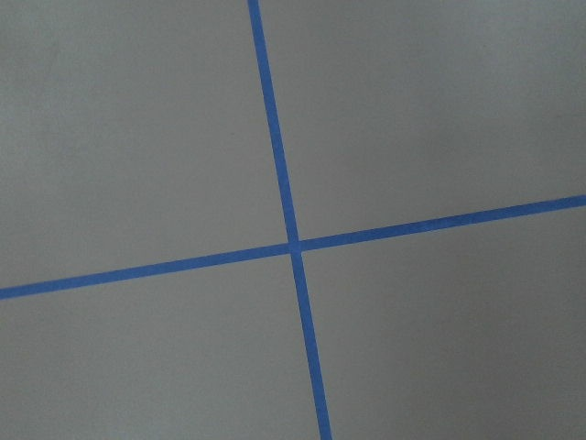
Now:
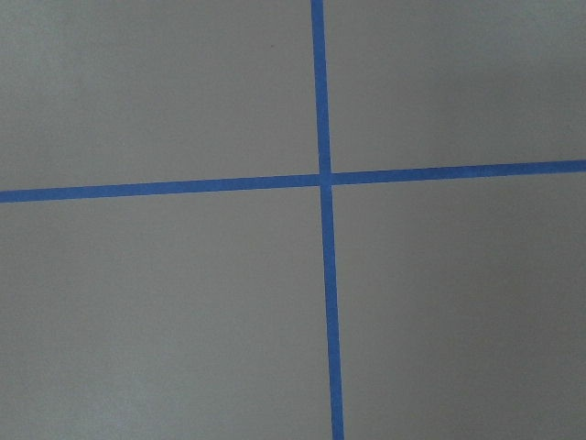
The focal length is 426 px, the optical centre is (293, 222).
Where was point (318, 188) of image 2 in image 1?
[288, 255]
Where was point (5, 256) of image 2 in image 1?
[2, 352]
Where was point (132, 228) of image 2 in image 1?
[119, 313]
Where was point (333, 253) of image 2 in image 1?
[309, 315]
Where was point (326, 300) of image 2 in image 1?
[308, 361]
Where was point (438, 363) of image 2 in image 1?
[422, 411]
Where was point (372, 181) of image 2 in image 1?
[337, 244]
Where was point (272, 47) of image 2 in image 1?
[233, 134]
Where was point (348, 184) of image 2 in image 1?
[315, 249]
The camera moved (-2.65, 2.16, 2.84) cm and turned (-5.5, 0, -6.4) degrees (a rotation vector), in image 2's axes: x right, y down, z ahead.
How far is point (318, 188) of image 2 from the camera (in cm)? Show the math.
In image 1: (288, 255)
Lens distortion: small
Without the rotation = (288, 255) rotated by (5.5, 0, 6.4) degrees = (287, 213)
Shift in x = 287 - 318 = -31 px
Pixels from centre = 287 - 293 = -6 px
Depth = (focal length × move right - pixels from centre × move ahead) / shift = (426 × (-2.65) - (-6) × 2.84) / (-31) = (-1128.9 - (-17.04)) / (-31) = -1111.86 / (-31) = 35.9 cm
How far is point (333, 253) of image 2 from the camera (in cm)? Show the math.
In image 1: (309, 315)
Lens distortion: small
Without the rotation = (309, 315) rotated by (5.5, 0, 6.4) degrees = (301, 274)
Shift in x = 301 - 333 = -32 px
Pixels from centre = 301 - 293 = 8 px
Depth = (focal length × move right - pixels from centre × move ahead) / shift = (426 × (-2.65) - 8 × 2.84) / (-32) = (-1128.9 - 22.72) / (-32) = -1151.62 / (-32) = 36.0 cm
